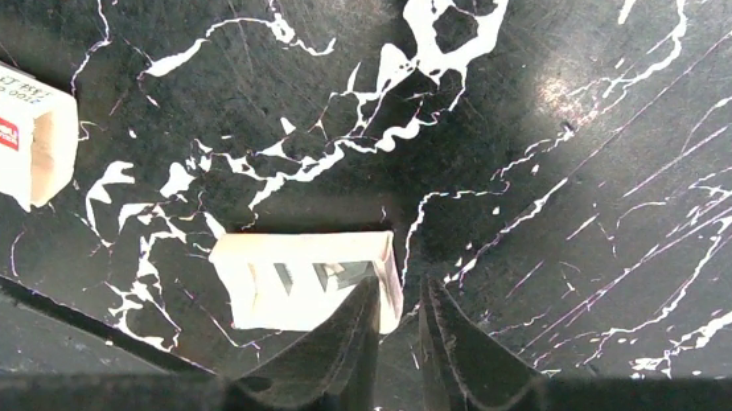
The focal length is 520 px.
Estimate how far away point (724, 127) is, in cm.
12.3
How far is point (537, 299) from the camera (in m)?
0.166
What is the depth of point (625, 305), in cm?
16.3
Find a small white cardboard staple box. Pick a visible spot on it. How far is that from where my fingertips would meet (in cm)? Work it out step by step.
Where the fingertips would meet: at (398, 289), depth ≈ 14.9 cm
Small white cardboard staple box: at (28, 136), depth ≈ 12.6 cm
Forward = object depth - fingertip depth = 12.6 - 14.9 = -2.3 cm
Right of the fingertips ≈ -9.1 cm
Down from the fingertips ≈ -4.0 cm
Total distance = √(forward² + right² + down²) = √((-2.3)² + (-9.1)² + (-4.0)²) = 10.2 cm
